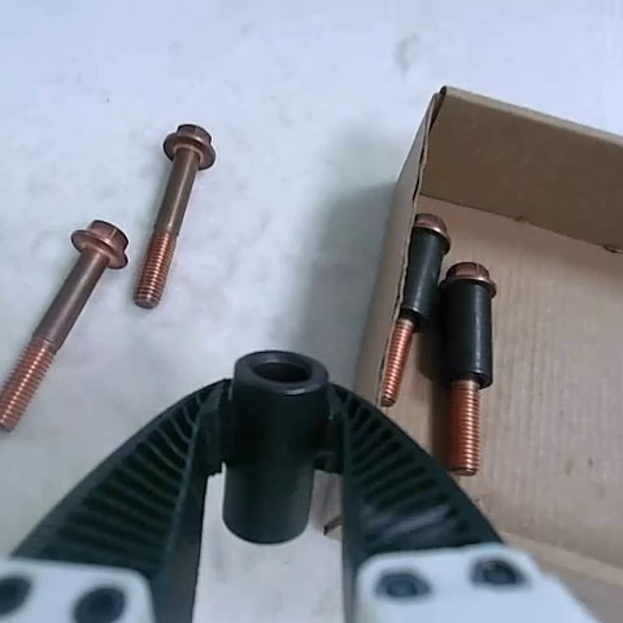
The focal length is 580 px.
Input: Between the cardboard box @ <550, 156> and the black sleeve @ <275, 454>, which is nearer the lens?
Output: The black sleeve.
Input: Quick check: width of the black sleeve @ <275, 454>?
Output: 0.8 inches.
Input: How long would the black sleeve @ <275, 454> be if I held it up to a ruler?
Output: 1.6 inches.
